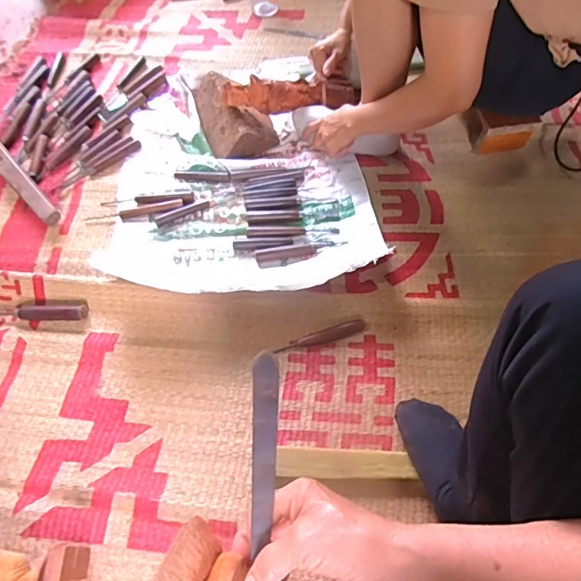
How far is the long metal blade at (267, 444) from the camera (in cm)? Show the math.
Edges: (266, 352), (263, 547)
True span: about 15.4 cm
Span in the image = sqrt((266 - 263)^2 + (547 - 352)^2) = 195 px
Focal length: about 460 px
Distance = focal length * true span / span in the image = 460 * 15.4 / 195 = 36.3 cm
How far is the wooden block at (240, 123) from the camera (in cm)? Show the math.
Edges: (212, 71), (251, 158)
True span: about 19.6 cm
Span in the image = sqrt((251 - 212)^2 + (158 - 71)^2) = 95 px
Distance = focal length * true span / span in the image = 460 * 19.6 / 95 = 94.9 cm
